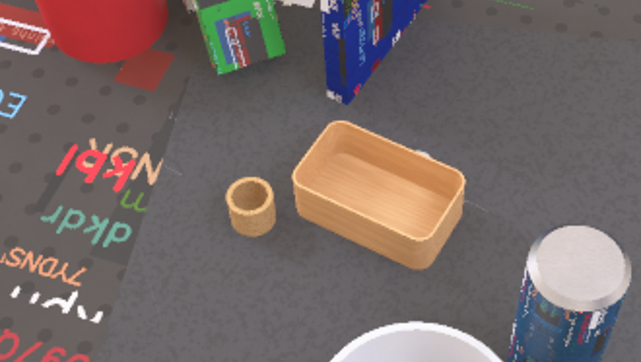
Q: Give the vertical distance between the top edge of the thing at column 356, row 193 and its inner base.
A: 3.4 centimeters
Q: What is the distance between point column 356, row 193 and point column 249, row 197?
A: 7.3 centimeters
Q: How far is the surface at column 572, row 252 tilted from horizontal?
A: 0 deg
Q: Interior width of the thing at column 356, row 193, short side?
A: 5.9 centimeters
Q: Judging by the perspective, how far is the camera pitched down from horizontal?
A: 54 deg
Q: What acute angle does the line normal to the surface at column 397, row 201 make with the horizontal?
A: 90 deg
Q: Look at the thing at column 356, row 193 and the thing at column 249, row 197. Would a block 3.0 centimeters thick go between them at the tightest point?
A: No
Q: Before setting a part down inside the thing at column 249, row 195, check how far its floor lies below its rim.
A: 2.1 centimeters
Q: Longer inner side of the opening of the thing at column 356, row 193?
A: 10.0 centimeters
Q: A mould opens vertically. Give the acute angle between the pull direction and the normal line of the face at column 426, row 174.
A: 90 deg
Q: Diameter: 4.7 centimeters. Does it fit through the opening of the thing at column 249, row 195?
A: No
